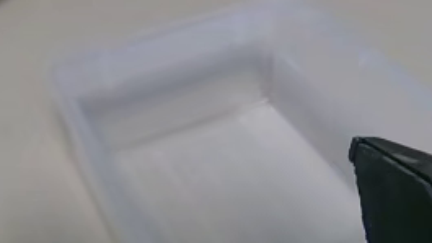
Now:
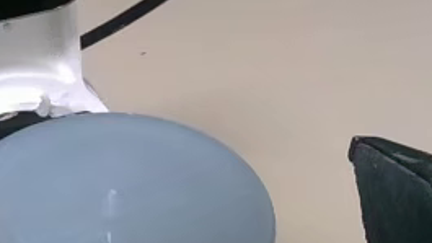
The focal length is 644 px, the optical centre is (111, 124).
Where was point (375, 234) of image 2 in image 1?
on the gripper
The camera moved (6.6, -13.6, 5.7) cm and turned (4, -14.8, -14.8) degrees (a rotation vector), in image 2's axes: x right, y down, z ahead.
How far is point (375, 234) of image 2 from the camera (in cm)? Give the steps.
Same point in image 1: it moves with the camera, so can't triangulate
Estimated depth ≈ 11.2 cm
